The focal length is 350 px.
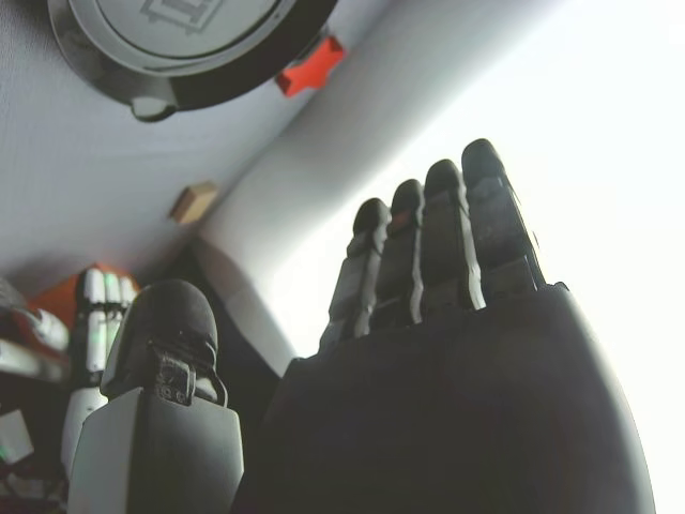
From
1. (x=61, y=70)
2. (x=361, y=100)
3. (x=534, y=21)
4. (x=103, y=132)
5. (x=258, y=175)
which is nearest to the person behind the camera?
(x=61, y=70)

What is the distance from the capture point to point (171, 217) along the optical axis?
0.441 meters

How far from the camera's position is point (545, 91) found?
13.03 inches

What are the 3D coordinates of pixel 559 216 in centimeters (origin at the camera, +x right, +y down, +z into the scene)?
(21.4, -6.3, 39.1)

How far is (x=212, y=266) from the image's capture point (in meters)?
0.596

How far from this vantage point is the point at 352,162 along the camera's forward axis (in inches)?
16.51

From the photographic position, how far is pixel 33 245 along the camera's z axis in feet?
0.994

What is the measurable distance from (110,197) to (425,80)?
1.031 ft

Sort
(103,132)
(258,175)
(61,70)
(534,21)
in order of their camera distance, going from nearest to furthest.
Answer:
(61,70)
(103,132)
(534,21)
(258,175)

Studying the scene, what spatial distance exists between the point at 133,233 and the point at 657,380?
65.8 centimetres

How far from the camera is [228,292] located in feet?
2.014

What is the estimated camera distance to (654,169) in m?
0.338

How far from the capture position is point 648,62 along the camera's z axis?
298 mm

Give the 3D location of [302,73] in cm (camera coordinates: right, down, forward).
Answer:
(-5.3, -16.6, 29.3)

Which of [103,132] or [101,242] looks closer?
[103,132]

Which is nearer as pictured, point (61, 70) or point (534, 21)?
point (61, 70)

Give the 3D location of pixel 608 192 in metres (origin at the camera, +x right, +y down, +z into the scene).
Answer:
(0.251, -0.084, 0.364)

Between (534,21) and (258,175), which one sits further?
(258,175)

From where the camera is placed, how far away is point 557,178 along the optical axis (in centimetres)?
37.3

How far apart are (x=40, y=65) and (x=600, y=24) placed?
0.395m

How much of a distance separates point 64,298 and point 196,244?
0.203 m

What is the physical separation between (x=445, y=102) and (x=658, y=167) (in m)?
0.216
